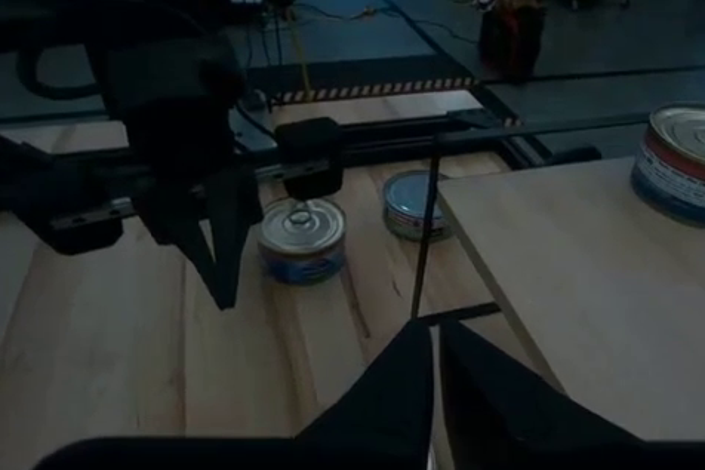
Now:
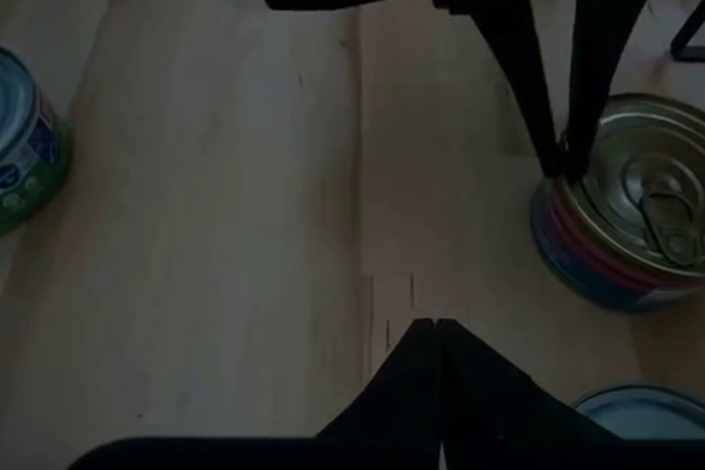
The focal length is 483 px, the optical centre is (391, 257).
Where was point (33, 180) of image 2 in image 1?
out of view
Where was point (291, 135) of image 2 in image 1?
out of view
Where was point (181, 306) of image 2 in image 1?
out of view
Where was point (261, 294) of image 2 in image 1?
out of view
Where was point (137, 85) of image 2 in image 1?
[4, 464]
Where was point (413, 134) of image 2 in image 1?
hidden
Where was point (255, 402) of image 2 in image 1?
out of view
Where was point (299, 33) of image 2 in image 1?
[137, 382]
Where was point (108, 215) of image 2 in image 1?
out of view
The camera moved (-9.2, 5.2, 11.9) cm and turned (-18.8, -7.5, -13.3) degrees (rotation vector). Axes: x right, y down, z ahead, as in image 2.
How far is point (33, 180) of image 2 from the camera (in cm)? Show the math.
Match in image 1: out of view, so can't triangulate
Depth ≈ 18.9 cm
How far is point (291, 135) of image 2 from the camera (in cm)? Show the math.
Match in image 1: out of view, so can't triangulate
Depth ≈ 22.8 cm
